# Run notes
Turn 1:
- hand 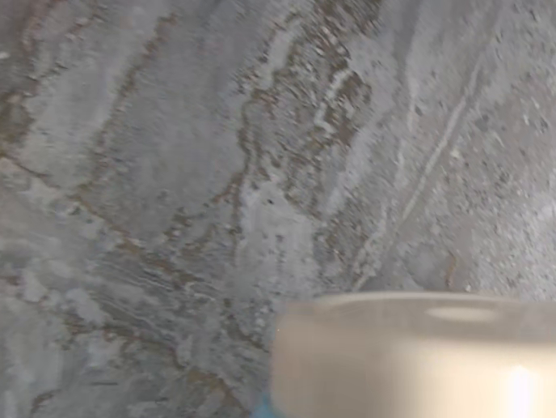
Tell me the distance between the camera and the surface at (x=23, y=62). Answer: approx. 24.9 cm
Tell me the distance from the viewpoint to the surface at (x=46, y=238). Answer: approx. 23.5 cm
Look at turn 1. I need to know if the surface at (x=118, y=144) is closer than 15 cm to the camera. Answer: no
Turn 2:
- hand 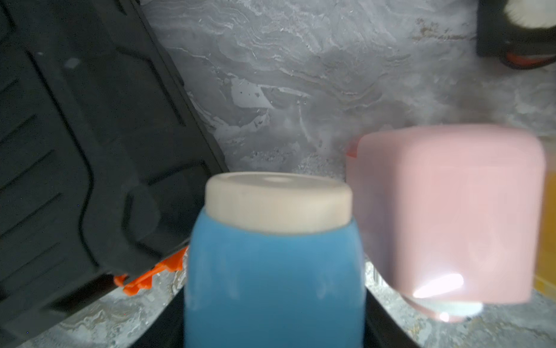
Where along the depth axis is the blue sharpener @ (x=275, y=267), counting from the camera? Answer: approx. 5.0 cm
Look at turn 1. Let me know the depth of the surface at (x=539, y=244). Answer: approx. 16.7 cm
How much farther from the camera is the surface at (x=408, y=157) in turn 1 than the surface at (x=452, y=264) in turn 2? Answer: 11.0 cm
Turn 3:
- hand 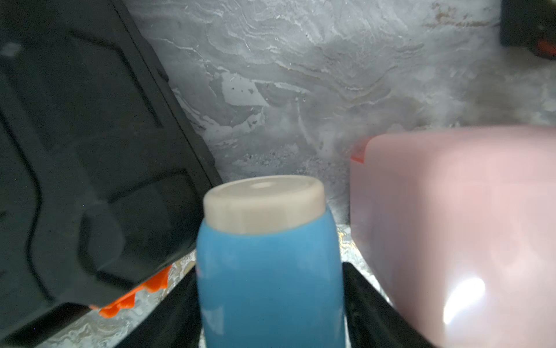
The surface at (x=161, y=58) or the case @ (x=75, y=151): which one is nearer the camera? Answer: the case @ (x=75, y=151)
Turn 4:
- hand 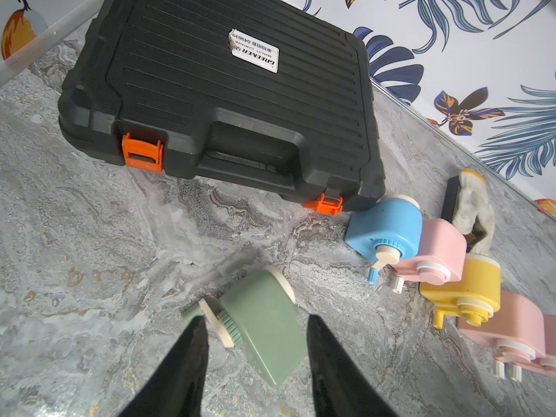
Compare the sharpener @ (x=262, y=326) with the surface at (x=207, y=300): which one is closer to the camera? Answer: the sharpener @ (x=262, y=326)
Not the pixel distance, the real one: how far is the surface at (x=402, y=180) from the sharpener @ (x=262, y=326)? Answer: approx. 37.0 cm
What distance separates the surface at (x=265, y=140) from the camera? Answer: approx. 26.9 cm
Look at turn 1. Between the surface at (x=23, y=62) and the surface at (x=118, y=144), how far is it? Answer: approx. 4.8 cm
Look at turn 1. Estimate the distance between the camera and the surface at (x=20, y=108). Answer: approx. 24.6 cm
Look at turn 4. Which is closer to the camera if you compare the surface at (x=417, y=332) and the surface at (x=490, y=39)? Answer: the surface at (x=417, y=332)
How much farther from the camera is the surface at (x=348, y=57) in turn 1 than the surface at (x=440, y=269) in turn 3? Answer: 14.3 cm
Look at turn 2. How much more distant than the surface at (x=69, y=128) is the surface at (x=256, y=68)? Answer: approx. 6.5 cm
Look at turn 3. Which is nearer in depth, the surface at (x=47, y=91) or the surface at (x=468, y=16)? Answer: the surface at (x=47, y=91)
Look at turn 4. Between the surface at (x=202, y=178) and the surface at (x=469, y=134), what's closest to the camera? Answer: the surface at (x=202, y=178)
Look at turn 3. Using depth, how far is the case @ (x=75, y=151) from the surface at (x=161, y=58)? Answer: approx. 10.0 cm
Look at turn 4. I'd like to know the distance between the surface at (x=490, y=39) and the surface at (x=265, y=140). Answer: approx. 45.8 cm
